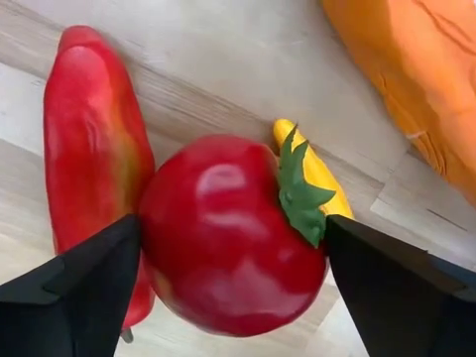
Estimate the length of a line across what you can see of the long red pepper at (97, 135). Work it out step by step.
Actual size ≈ 3.6 cm
Edges: (44, 143), (144, 129)
Size in pixels = sqrt((144 - 44)^2 + (143 - 129)^2) = 101 px
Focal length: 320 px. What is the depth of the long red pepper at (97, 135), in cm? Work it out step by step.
Distance from the camera = focal length * actual size / size in pixels = 320 * 3.6 / 101 = 11.4 cm
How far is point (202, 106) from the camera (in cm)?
14.0
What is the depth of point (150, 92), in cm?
13.8
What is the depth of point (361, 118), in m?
0.142
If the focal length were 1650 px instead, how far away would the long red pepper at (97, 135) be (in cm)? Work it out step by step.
Distance from the camera = focal length * actual size / size in pixels = 1650 * 3.6 / 101 = 58.8 cm
